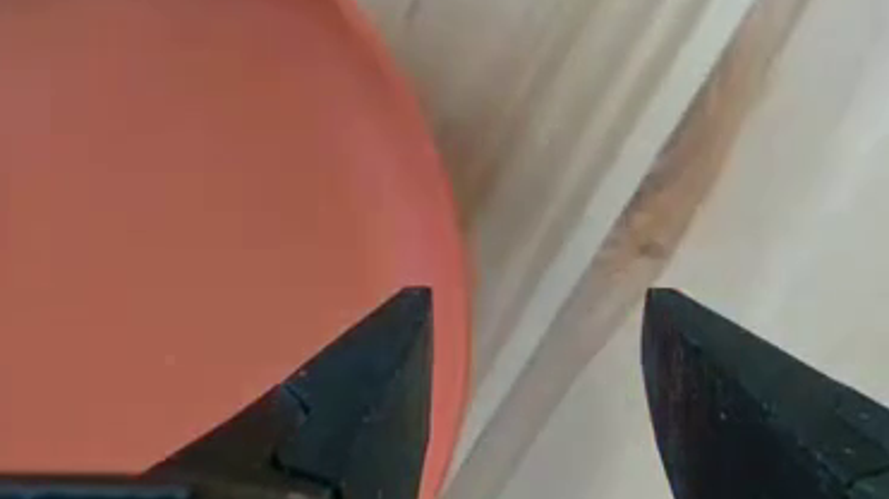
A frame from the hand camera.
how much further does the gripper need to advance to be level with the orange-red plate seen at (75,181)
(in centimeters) 6.3
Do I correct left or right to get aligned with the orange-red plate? left
